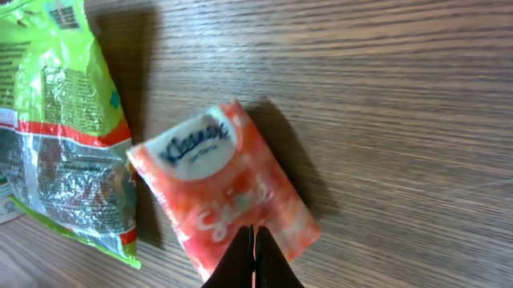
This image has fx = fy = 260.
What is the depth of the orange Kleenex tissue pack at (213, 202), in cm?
11.3
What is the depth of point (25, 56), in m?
0.178
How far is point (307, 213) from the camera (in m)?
0.123
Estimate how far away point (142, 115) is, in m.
0.170
